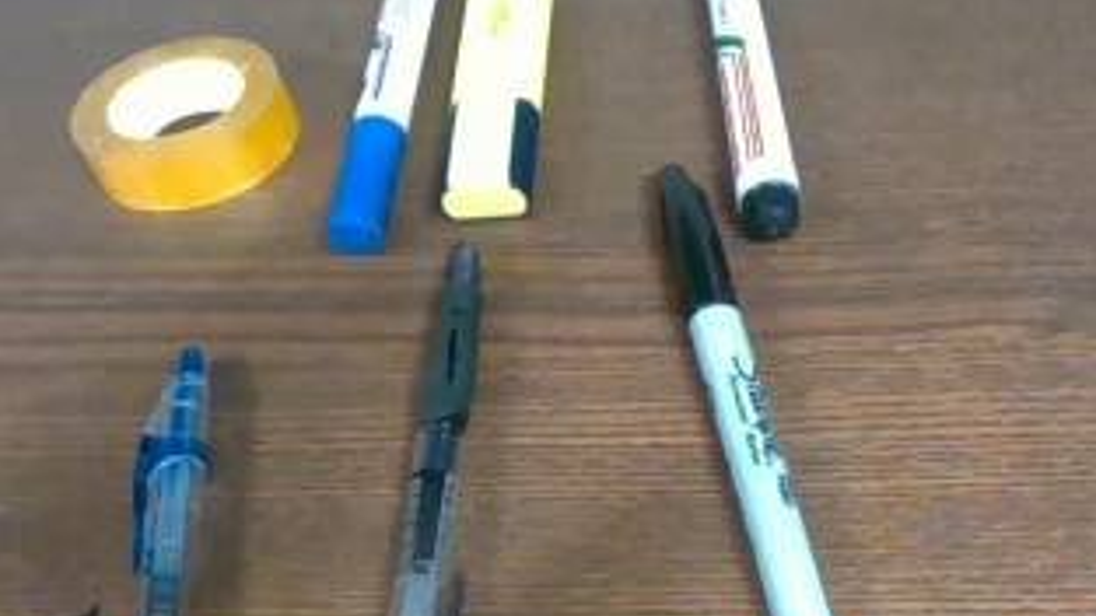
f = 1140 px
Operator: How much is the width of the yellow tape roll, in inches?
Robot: 2.2 in
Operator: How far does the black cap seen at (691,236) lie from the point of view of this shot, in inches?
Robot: 11.0 in
